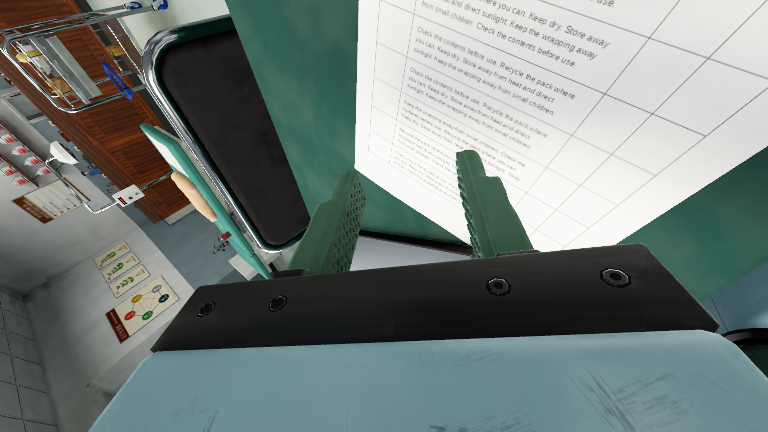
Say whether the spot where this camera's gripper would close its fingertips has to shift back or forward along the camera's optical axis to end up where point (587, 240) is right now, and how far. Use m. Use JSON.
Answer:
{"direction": "forward", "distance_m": 0.031}

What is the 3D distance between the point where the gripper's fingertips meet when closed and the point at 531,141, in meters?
0.08

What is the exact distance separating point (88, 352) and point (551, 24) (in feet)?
21.33

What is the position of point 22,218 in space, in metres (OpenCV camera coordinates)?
(-6.162, 0.043, 4.796)

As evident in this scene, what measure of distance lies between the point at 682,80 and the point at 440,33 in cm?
11.1

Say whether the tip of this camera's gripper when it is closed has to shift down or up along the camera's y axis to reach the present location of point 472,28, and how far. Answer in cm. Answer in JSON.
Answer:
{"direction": "up", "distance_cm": 7.8}

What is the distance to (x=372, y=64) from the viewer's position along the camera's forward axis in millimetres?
203

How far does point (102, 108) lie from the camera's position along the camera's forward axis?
334.1cm

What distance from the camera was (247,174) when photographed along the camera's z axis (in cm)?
50.8

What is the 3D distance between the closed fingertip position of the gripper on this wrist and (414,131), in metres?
0.08

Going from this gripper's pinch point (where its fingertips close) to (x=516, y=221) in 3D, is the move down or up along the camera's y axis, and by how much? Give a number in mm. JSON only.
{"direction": "down", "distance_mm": 22}

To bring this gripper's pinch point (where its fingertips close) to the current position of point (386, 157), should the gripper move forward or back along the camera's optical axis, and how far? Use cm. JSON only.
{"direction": "forward", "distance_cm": 10.5}

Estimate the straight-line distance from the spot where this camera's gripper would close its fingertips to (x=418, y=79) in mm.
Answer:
79

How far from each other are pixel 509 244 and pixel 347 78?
199 mm

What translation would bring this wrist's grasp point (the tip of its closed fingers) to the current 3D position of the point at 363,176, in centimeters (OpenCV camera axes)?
(-3.5, -2.1, 14.9)

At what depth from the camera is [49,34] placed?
5.647 ft

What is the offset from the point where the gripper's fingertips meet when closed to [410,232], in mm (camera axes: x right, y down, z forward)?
(16, 39, 159)

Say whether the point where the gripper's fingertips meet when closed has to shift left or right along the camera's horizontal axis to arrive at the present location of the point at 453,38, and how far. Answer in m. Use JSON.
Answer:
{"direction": "right", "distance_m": 0.026}

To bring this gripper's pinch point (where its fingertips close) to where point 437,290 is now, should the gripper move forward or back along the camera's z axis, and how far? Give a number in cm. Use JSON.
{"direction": "back", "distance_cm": 9.1}

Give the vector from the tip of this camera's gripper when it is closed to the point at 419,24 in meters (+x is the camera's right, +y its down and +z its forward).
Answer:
(0.008, -0.091, 0.014)
